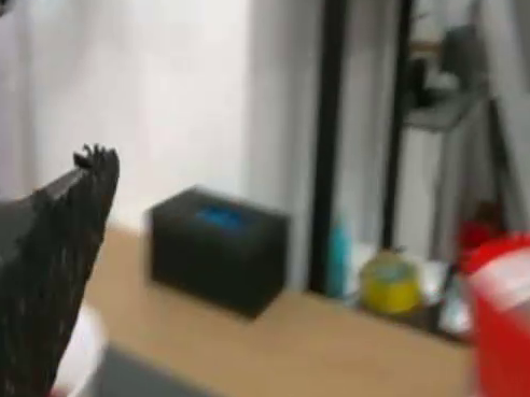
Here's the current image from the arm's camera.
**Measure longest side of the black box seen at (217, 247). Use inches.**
approximately 8.5 in

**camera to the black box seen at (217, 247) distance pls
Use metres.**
approximately 0.777 m

